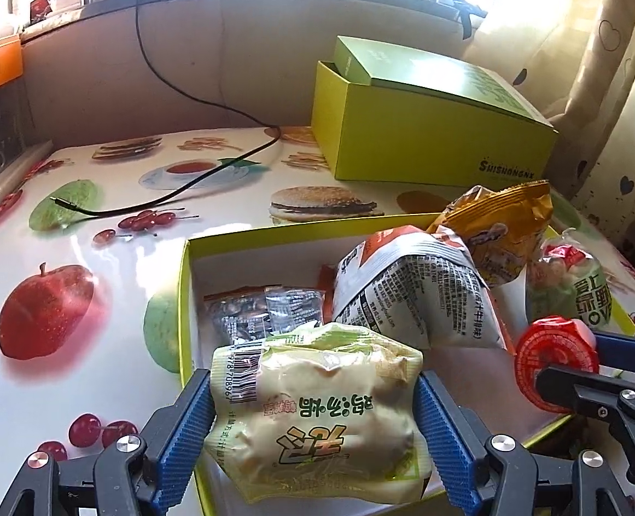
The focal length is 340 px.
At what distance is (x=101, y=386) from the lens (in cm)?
13.6

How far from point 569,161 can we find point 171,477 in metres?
0.74

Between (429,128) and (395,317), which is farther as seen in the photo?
(429,128)

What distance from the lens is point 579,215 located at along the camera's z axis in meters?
0.36

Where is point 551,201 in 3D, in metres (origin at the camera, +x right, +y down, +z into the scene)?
(0.156, -0.042, 0.185)

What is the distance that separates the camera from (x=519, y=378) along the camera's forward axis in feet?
0.46

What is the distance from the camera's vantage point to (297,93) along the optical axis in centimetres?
48.1

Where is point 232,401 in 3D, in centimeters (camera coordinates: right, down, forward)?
(-2.8, 4.6, 9.9)

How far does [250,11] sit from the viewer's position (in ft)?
1.28

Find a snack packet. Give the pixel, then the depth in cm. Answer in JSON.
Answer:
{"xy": [320, 415], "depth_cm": 9.3}

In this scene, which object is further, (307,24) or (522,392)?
(307,24)

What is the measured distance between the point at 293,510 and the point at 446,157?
1.074 feet

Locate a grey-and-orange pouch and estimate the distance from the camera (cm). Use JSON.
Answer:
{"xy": [402, 289], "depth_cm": 13.2}

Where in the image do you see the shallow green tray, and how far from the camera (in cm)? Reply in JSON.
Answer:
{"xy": [188, 316], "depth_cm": 14.4}

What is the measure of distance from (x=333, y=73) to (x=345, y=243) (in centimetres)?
20.0

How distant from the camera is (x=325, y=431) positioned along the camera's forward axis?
90 mm

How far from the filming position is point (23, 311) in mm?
159

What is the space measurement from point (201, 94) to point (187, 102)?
25 millimetres

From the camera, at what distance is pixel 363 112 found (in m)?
0.28
